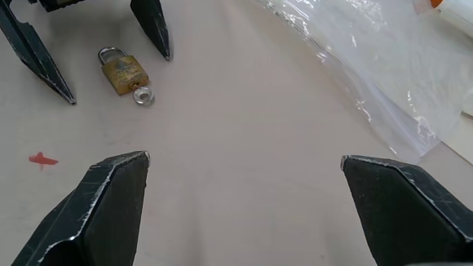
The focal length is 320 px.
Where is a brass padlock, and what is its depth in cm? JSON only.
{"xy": [122, 68], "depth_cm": 21.7}
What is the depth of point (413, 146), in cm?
21.9
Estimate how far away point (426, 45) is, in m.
0.282
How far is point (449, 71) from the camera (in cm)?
26.7
